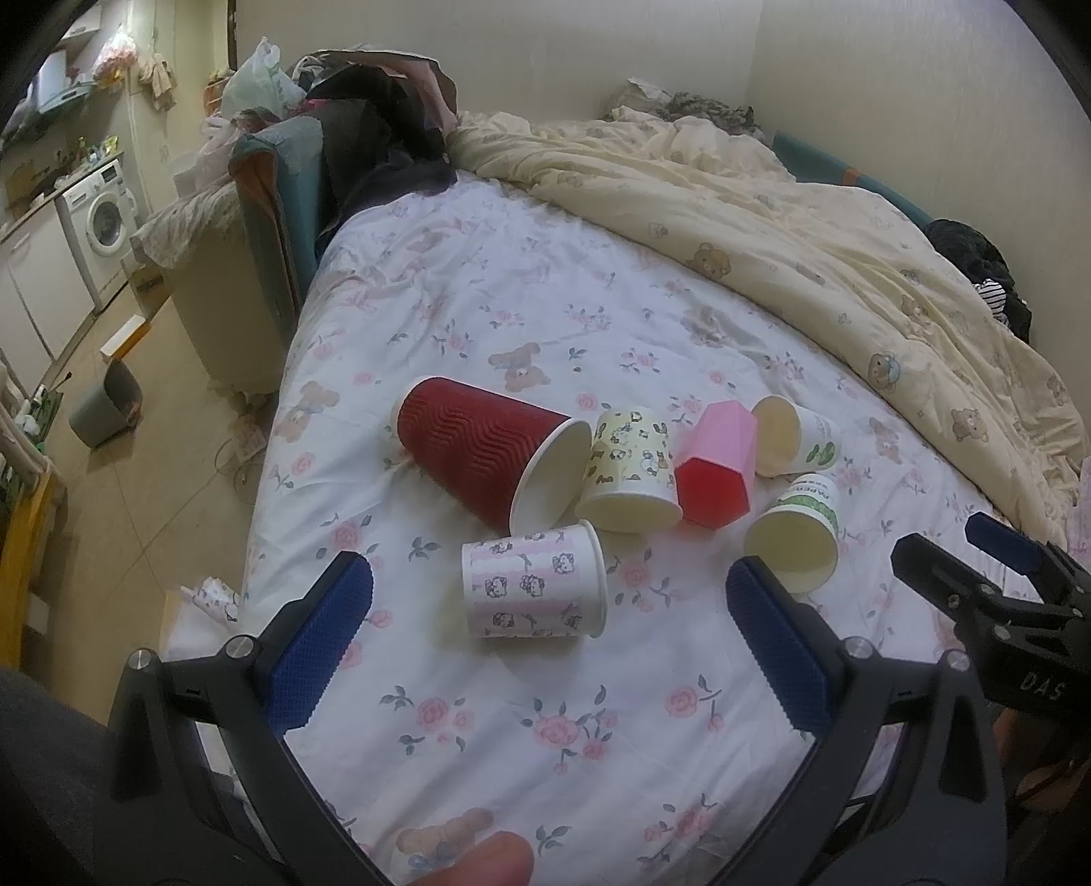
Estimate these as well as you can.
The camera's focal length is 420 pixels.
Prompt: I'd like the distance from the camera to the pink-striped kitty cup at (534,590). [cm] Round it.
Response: About 20 cm.

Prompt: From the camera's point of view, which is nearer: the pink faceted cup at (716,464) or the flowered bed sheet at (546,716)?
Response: The flowered bed sheet.

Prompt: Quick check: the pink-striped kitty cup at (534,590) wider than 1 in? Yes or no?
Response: Yes.

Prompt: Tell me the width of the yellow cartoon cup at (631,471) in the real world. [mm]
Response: About 57 mm.

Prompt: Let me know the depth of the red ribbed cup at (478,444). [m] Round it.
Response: About 0.25 m.

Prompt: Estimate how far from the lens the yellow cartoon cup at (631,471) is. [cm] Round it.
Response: About 25 cm.

